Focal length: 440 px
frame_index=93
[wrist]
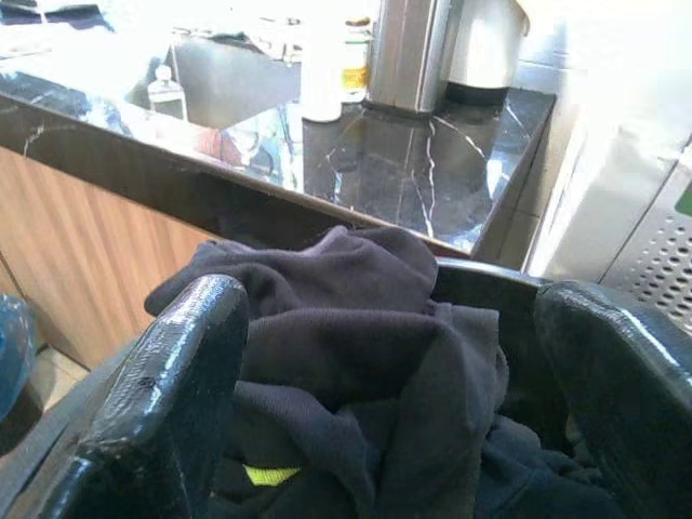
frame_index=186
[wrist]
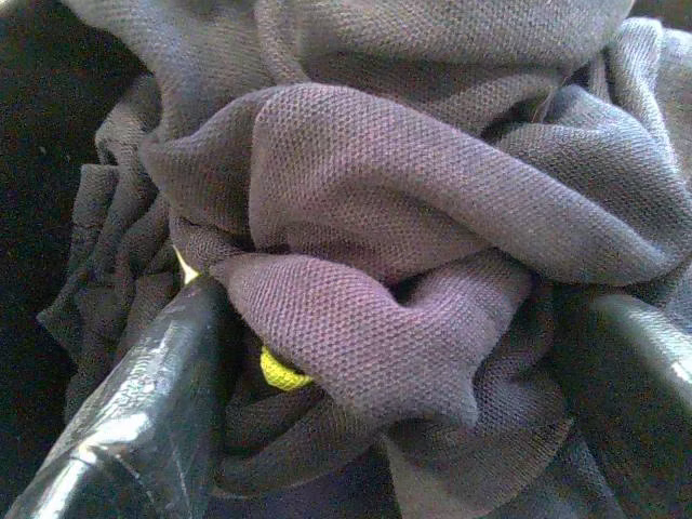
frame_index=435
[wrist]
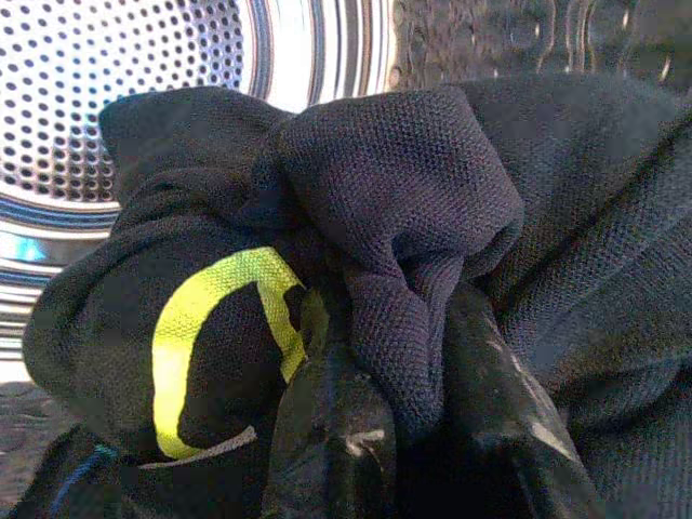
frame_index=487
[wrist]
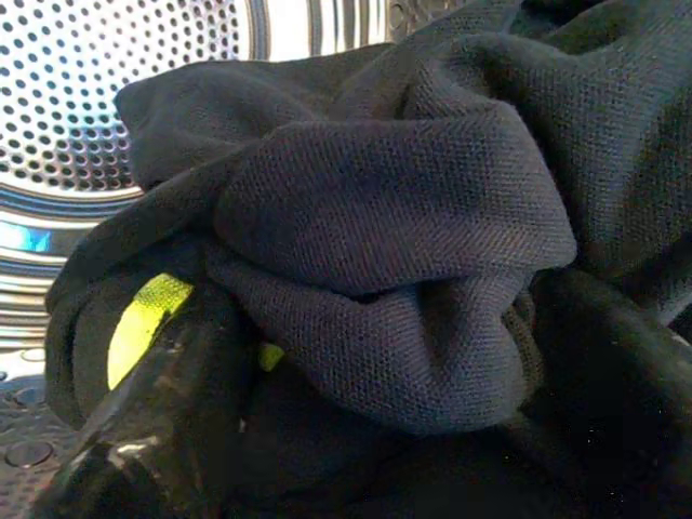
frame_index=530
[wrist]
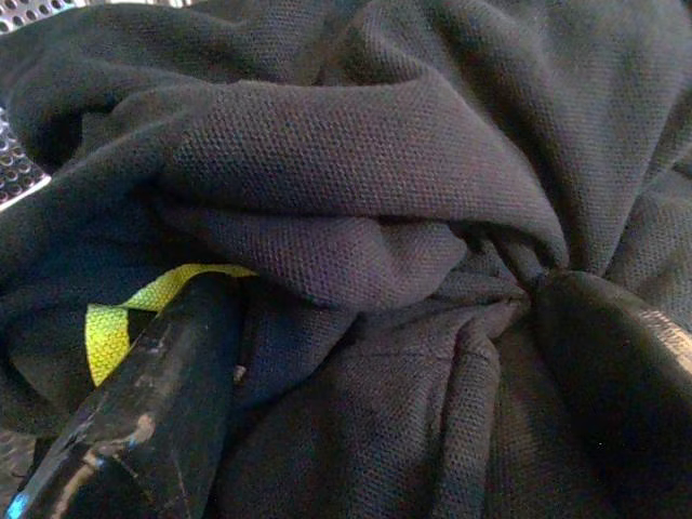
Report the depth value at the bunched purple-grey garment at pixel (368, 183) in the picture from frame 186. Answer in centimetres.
6.5

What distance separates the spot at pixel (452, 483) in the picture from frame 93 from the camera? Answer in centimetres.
15.3

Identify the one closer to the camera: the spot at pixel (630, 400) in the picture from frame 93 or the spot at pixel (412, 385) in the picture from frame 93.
spot at pixel (630, 400) in the picture from frame 93

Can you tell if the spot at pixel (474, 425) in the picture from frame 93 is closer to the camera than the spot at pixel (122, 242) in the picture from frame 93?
Yes.

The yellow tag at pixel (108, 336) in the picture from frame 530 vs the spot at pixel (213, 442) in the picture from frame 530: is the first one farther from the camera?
Yes.

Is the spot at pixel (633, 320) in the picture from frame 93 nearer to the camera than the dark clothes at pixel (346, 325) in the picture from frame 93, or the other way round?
spot at pixel (633, 320) in the picture from frame 93

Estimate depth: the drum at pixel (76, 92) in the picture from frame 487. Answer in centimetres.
41.9

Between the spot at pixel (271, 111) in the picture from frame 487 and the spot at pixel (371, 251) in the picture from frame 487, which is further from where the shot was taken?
spot at pixel (271, 111) in the picture from frame 487

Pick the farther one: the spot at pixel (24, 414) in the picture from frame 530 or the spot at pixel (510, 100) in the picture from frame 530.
spot at pixel (24, 414) in the picture from frame 530

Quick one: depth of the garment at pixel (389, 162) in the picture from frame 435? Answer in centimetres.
6.6

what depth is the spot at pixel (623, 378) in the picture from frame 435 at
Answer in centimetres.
8.3

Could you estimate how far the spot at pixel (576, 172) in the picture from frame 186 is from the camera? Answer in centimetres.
7.3

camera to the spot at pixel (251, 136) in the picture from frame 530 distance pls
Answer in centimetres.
6.4

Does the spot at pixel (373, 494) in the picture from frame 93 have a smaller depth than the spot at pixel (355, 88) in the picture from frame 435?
Yes.

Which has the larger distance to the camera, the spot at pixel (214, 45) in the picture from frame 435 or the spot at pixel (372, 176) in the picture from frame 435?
spot at pixel (214, 45) in the picture from frame 435

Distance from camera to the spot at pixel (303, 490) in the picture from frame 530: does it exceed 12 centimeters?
No.

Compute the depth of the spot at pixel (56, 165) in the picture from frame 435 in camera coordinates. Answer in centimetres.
42.5

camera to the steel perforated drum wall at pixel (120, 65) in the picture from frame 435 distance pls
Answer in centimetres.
42.6

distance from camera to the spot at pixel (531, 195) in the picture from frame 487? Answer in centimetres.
6.4

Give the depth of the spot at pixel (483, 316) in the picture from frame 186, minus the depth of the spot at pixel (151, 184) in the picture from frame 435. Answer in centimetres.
-4.0

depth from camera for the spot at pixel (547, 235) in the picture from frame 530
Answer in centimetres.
8.6

